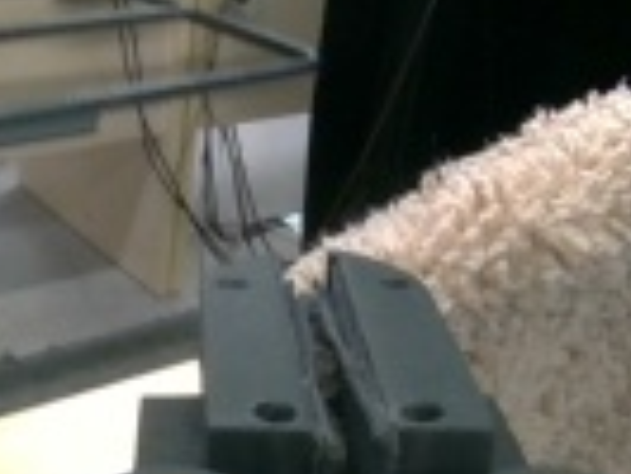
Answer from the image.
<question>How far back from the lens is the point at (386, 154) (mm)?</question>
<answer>Approximately 1599 mm.</answer>
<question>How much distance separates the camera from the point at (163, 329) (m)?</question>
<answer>1.801 m or so.</answer>
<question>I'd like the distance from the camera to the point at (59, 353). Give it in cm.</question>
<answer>Approximately 168.3 cm.</answer>
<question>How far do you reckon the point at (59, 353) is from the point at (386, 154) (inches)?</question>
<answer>Roughly 24.7 in.</answer>
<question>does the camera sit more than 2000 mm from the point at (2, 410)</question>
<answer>no</answer>
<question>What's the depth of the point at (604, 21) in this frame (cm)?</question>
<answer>Roughly 153.5 cm from the viewpoint.</answer>
